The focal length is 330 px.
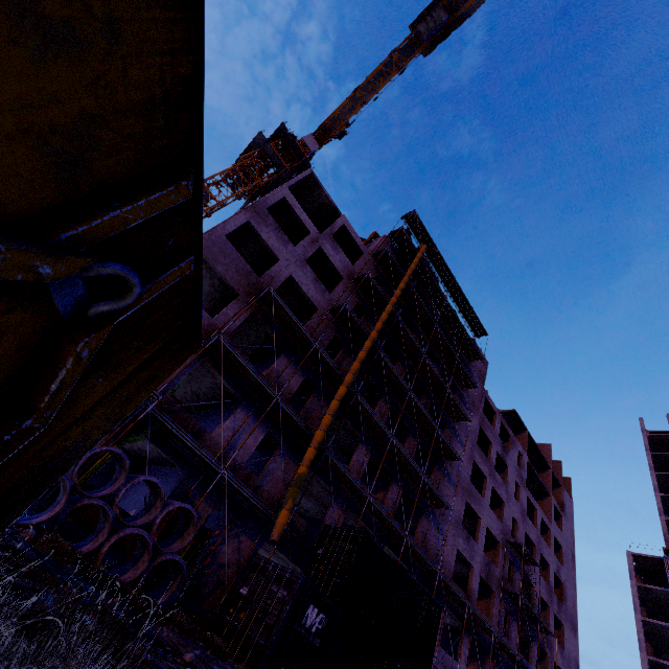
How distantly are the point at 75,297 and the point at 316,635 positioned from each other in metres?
13.8

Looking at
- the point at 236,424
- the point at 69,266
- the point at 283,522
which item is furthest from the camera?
the point at 236,424

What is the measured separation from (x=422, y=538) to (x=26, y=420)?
90.2ft

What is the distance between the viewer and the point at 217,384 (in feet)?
58.9

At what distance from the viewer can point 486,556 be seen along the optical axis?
28.7m

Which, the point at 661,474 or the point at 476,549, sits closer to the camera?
the point at 476,549

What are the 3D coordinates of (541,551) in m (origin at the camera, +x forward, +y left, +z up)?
(36.78, -22.82, -23.85)

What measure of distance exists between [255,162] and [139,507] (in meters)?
34.4

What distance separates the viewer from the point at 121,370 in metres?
1.39

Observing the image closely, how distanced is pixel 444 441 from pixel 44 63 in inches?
1112

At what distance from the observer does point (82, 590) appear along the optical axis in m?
5.93

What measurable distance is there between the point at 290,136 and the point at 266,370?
107 feet

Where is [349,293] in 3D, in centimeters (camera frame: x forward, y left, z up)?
(2461, -112, 304)

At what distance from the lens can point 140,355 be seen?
1.46 metres

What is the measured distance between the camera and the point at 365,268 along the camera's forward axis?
26797mm

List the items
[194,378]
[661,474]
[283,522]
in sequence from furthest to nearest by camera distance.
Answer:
[661,474]
[194,378]
[283,522]

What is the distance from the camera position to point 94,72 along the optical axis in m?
0.70

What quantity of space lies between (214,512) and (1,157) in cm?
2192

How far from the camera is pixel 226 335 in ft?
55.5

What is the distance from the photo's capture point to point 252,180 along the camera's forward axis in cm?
4059

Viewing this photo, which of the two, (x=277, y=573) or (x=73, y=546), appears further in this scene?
(x=277, y=573)

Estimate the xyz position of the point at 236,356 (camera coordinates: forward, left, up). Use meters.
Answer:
(15.10, 4.41, -1.01)

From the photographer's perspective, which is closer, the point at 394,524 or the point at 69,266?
the point at 69,266
